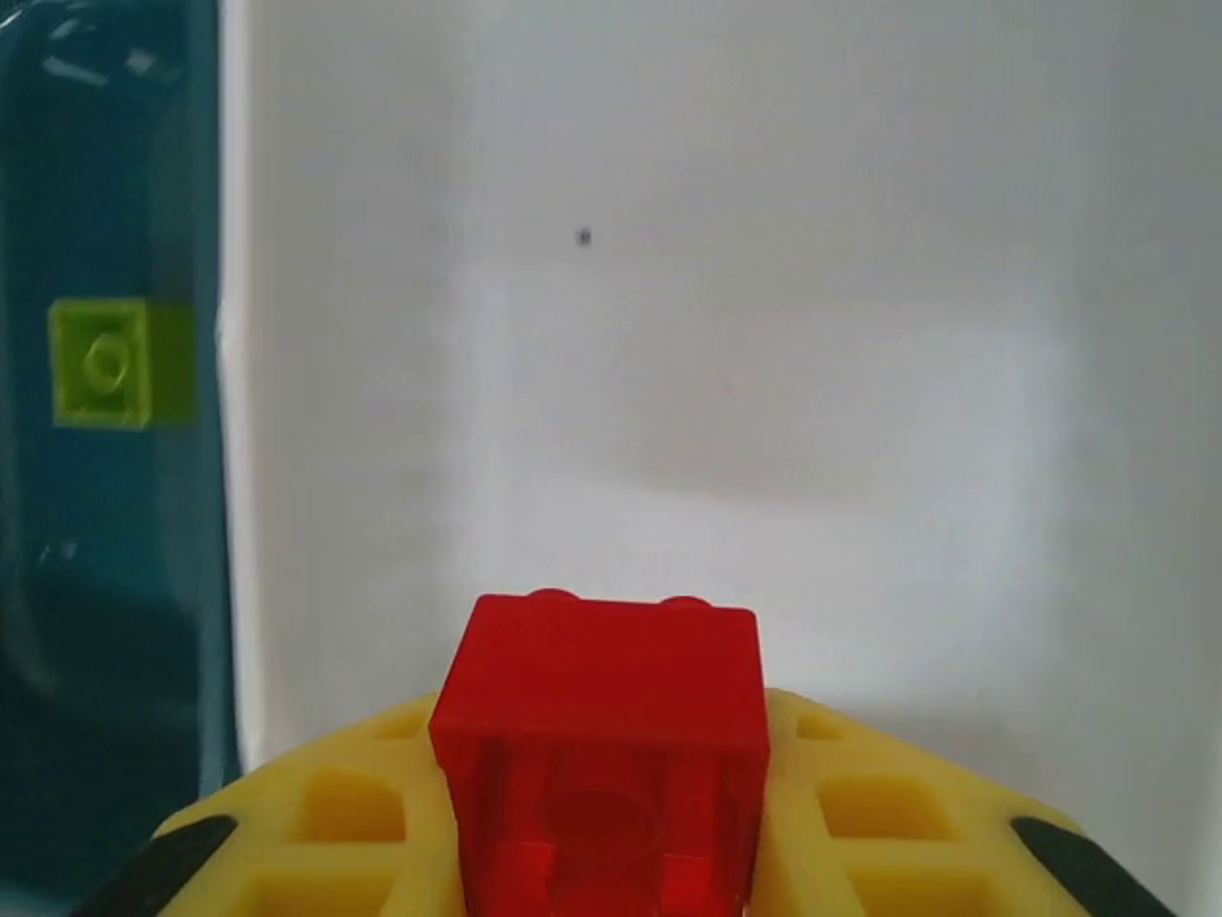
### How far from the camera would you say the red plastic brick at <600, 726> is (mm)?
~68 millimeters.

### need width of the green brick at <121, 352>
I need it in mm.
~37 millimeters.

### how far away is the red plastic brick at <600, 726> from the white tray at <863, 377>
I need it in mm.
~118 millimeters.

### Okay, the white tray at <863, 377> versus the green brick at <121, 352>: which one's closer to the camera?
The white tray.

